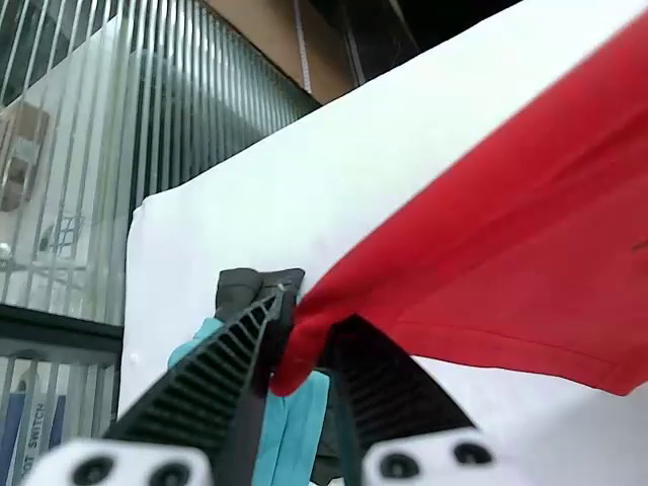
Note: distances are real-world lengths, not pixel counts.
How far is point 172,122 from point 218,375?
3.261ft

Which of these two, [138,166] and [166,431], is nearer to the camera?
[166,431]

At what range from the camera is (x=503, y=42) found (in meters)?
0.427

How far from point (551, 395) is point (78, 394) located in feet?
1.890

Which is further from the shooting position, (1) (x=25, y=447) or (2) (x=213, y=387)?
(1) (x=25, y=447)

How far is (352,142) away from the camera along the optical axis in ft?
1.581

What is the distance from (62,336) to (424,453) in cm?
60.2

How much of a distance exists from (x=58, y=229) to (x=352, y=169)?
509 mm

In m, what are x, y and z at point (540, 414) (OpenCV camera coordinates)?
(0.147, 0.116, 0.312)

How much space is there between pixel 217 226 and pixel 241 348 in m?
0.460

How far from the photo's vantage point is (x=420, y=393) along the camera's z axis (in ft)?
0.299

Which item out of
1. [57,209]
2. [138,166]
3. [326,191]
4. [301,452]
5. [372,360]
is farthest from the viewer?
[138,166]

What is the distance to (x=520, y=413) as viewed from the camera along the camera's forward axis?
31.8 cm

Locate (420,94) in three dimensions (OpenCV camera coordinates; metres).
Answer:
(0.097, -0.149, 0.457)

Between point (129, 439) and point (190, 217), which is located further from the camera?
point (190, 217)

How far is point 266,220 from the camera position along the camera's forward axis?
1.672 ft

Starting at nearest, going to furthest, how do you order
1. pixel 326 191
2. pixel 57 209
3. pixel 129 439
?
pixel 129 439, pixel 326 191, pixel 57 209

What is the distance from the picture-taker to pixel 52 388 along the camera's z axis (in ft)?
1.992

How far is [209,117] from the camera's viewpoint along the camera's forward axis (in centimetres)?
110.2

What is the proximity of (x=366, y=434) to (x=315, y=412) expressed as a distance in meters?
0.316

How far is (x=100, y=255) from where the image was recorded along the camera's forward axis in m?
0.731

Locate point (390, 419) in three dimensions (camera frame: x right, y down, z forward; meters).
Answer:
(0.012, 0.033, 0.085)

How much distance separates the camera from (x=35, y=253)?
67.4 centimetres
